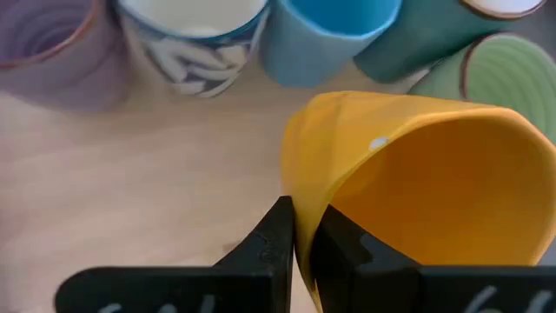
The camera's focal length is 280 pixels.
To tow the teal mug seen at (439, 25) closer to the centre of the photo, which side of it should the rope be tied to, right or left? Answer: left
Put a dot at the midpoint of the blue mug seen at (321, 30) and the teal mug seen at (439, 25): is the teal mug seen at (439, 25) to the dot's right or left? Answer: right
Which side edge, left or right, could the lavender mug seen at (62, 47) reach with the shorter sideways trip? Answer: left
Is the green mug seen at (499, 73)'s center x pixel coordinate greater than the lavender mug seen at (62, 47)'s? Answer: yes
